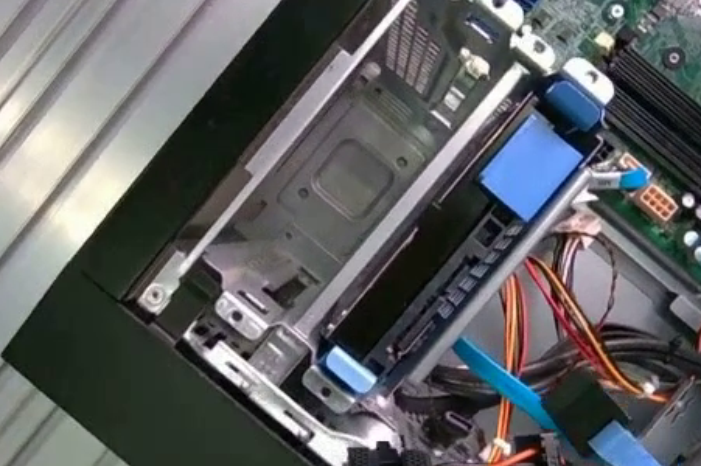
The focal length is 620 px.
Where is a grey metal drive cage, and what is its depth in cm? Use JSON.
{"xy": [339, 191], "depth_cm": 34.2}
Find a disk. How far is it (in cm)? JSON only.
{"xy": [440, 269], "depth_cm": 19.1}
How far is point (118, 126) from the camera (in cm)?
35.1
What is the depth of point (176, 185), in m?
0.173
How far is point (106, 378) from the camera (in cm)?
17.5
